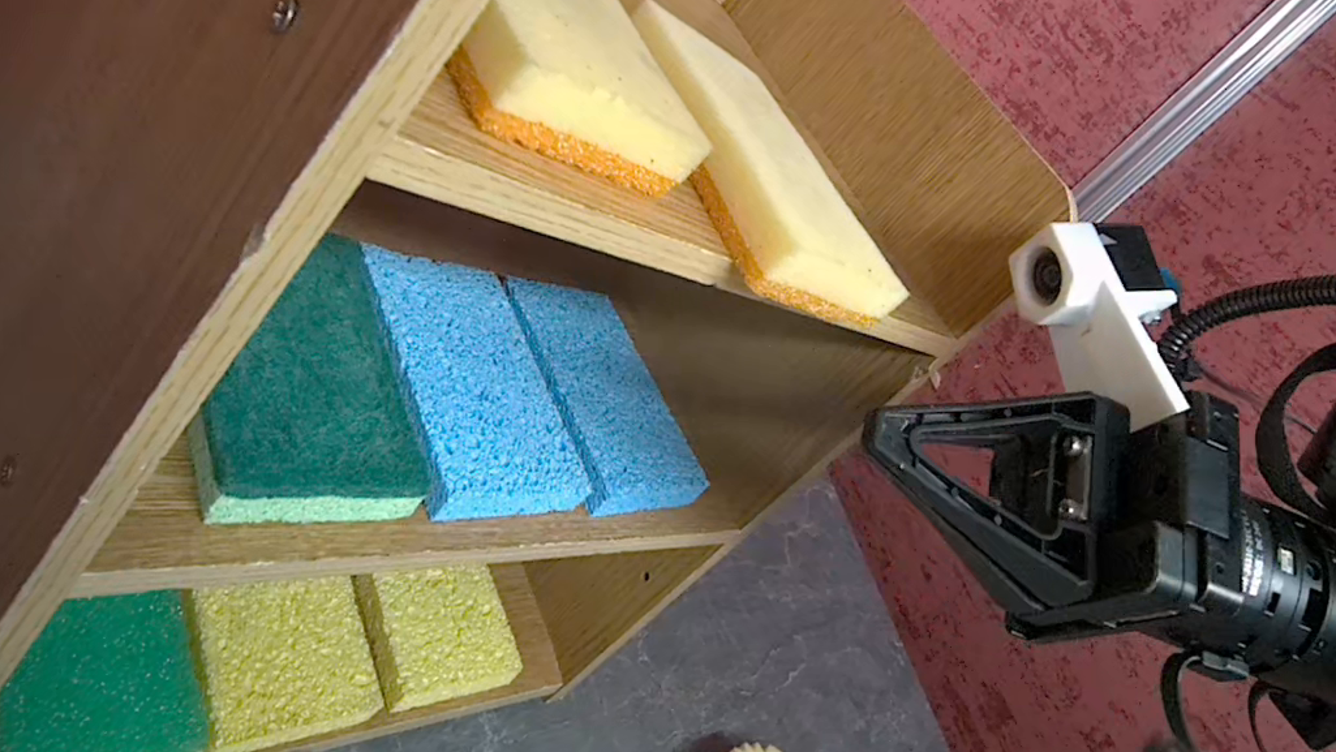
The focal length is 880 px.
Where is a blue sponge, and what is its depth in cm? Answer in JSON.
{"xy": [630, 442], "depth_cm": 41.8}
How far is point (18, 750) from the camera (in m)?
0.308
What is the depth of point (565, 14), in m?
0.229
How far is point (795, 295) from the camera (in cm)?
29.8
